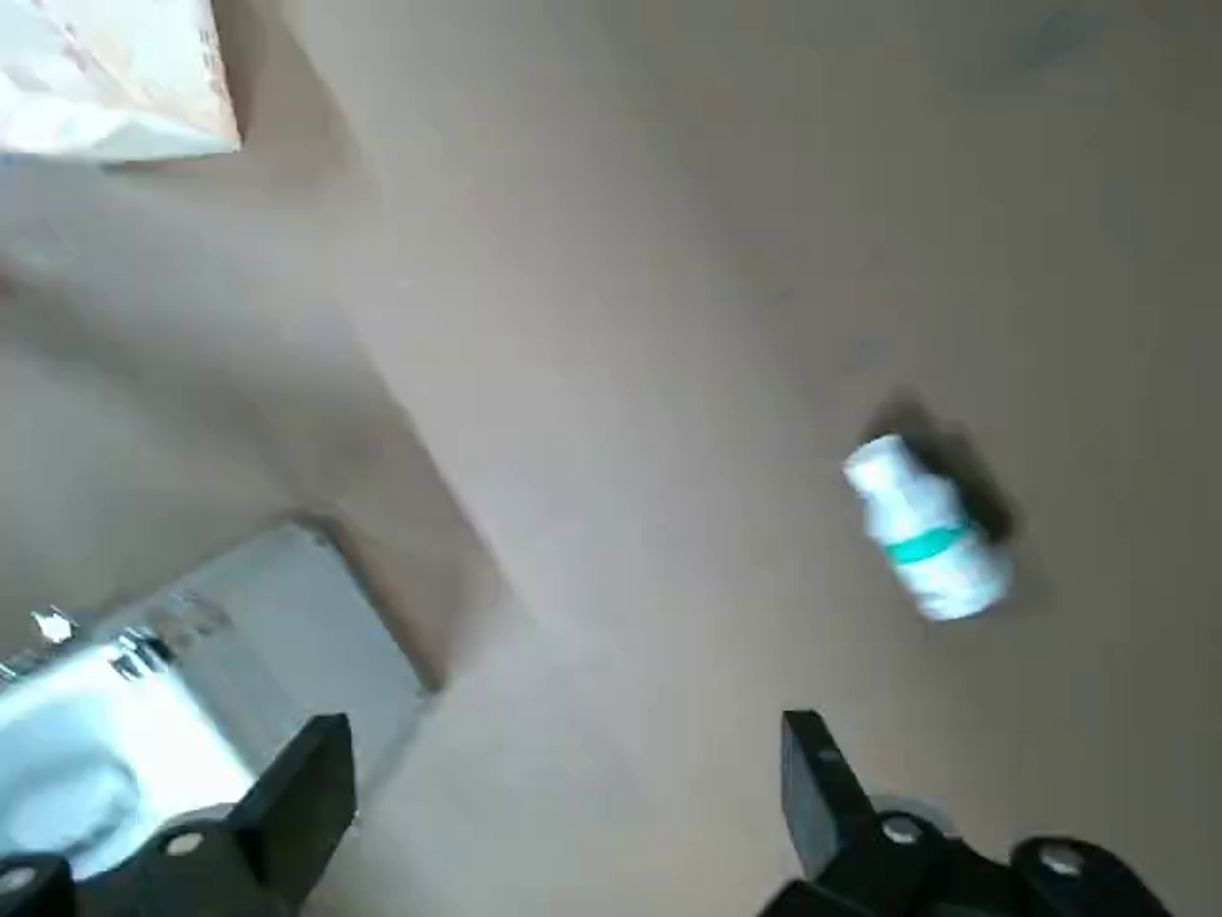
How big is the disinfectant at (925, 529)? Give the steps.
Real span ≈ 10.7 cm
Edges: (865, 443), (982, 610)
Span in the image = √((982 - 865)² + (610 - 443)²) = 204 px
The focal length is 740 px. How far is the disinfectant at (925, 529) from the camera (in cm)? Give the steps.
Distance = focal length × real span / span in the image = 740 × 10.7 / 204 = 38.8 cm
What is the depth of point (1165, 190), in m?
0.353
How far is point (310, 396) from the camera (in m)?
0.461
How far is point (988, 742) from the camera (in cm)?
45.5
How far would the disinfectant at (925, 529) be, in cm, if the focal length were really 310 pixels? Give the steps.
Distance = focal length × real span / span in the image = 310 × 10.7 / 204 = 16.3 cm
